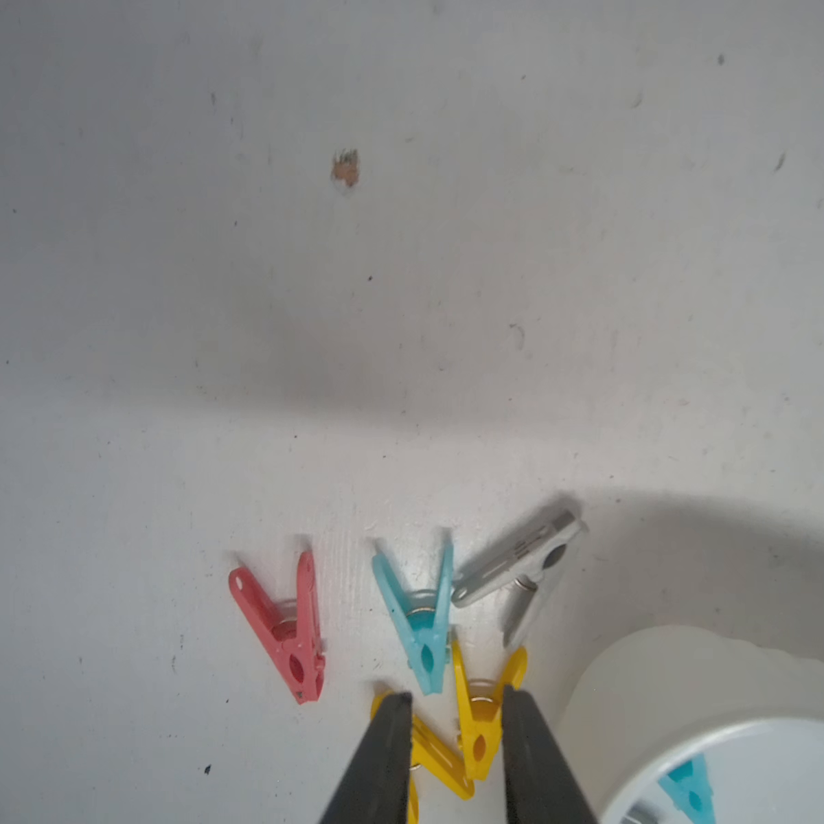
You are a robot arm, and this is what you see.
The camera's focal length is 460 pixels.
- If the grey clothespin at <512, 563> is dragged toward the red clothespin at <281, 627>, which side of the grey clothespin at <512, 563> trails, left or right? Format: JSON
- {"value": "right"}
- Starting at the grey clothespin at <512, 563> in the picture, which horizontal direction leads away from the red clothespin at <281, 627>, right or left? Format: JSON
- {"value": "right"}
